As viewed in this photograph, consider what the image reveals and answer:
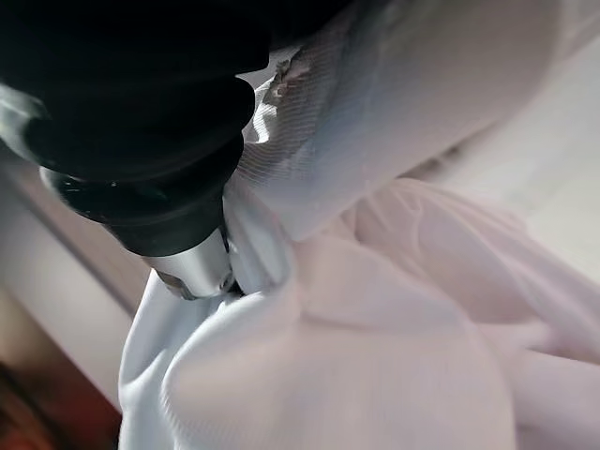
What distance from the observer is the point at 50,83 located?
49 mm

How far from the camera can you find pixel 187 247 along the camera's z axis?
70mm

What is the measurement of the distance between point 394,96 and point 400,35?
0.015 m

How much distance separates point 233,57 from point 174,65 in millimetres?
13

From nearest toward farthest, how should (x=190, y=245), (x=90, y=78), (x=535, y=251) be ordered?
(x=90, y=78) → (x=190, y=245) → (x=535, y=251)

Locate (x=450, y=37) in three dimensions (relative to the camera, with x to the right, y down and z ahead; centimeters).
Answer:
(4.2, -5.2, 7.6)

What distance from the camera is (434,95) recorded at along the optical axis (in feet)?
0.259

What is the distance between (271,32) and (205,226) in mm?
45

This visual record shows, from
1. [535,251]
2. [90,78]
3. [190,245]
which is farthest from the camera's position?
[535,251]

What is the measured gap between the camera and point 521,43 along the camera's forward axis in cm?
6.9

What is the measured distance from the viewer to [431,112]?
0.265ft

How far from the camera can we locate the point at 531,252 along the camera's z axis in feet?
0.366

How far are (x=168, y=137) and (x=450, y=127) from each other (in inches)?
2.70

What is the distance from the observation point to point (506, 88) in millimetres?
71

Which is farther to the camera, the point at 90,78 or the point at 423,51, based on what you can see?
the point at 423,51

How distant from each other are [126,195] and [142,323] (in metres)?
0.052

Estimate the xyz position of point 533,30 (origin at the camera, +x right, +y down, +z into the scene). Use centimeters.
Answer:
(5.6, -4.7, 6.6)

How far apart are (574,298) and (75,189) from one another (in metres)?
0.159

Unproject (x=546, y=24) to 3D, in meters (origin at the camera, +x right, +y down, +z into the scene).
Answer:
(0.056, -0.046, 0.062)

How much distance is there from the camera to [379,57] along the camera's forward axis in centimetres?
8.0

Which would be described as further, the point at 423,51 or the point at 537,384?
the point at 537,384

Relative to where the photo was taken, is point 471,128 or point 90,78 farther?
point 471,128

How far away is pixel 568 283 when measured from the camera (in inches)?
4.23
